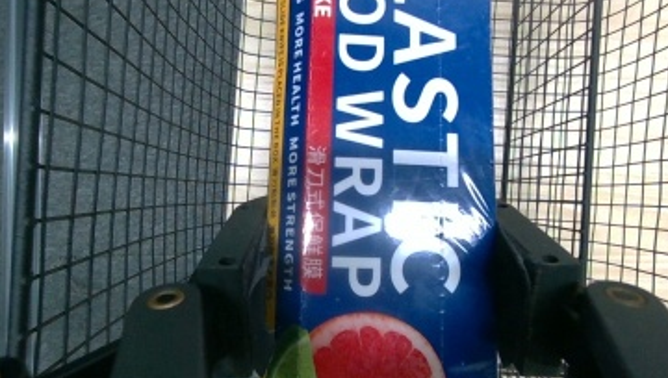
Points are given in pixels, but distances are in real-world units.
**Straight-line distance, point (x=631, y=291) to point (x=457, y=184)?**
About 3.5 centimetres.

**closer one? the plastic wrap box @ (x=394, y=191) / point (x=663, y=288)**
That would be the plastic wrap box @ (x=394, y=191).

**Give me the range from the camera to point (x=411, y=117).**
The camera is 8.5 centimetres from point (x=411, y=117).

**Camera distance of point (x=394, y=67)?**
Around 8.6 centimetres.

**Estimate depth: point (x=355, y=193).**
Roughly 8.1 centimetres from the viewpoint.

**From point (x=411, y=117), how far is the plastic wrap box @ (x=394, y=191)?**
It comes to 1.6 centimetres.

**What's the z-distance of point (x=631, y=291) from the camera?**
About 6.8 centimetres from the camera.

